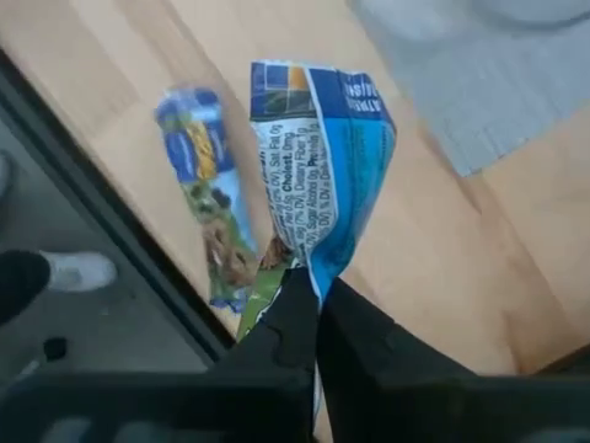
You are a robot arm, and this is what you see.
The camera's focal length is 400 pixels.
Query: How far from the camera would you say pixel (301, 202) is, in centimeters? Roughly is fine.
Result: Roughly 9 cm from the viewpoint.
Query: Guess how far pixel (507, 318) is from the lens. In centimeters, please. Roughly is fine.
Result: It's about 28 cm away.
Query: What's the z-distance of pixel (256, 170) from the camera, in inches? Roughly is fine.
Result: About 10 in.
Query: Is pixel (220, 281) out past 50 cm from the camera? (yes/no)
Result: no
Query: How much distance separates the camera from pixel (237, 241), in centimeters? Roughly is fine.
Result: It's 24 cm away.
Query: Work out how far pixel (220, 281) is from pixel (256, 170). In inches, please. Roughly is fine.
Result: About 3 in, straight-line.
